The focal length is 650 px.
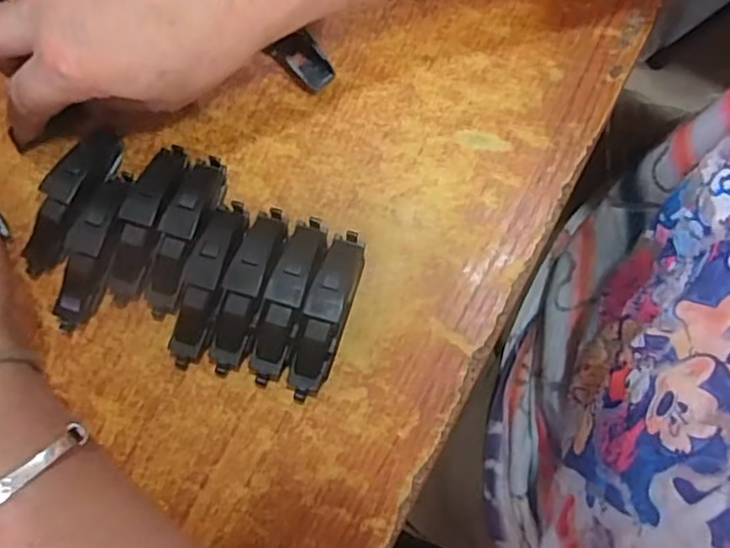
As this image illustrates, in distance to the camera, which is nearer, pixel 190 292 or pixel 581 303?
pixel 190 292

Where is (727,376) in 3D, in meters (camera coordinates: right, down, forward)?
(0.136, 0.038, 0.245)

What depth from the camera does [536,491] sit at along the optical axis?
1.379ft

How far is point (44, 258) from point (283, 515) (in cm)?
17.5

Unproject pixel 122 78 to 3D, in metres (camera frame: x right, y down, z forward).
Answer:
(-0.102, -0.082, 0.274)

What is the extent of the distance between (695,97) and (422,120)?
0.819 metres

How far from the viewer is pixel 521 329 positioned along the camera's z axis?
0.459m

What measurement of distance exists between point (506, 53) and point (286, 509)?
0.257 metres

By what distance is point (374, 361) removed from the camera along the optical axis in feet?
1.040

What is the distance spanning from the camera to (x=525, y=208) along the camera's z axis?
12.98 inches

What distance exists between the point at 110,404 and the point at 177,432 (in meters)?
0.036

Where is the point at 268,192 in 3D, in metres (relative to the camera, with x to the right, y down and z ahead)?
(-0.050, -0.042, 0.336)

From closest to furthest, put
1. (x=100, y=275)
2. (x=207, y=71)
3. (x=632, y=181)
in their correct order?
(x=207, y=71) → (x=100, y=275) → (x=632, y=181)

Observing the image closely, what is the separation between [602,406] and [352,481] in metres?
0.129

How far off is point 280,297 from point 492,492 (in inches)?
8.59

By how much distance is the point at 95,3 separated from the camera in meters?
0.264

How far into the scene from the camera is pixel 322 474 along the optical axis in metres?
0.306

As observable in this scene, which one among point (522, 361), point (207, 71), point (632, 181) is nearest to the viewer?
point (207, 71)

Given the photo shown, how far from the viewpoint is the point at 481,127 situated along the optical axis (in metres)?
0.338

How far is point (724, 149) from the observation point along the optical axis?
0.289 meters

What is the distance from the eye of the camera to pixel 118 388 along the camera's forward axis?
318 mm

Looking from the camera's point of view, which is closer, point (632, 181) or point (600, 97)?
point (600, 97)

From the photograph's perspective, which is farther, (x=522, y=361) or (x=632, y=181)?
(x=522, y=361)
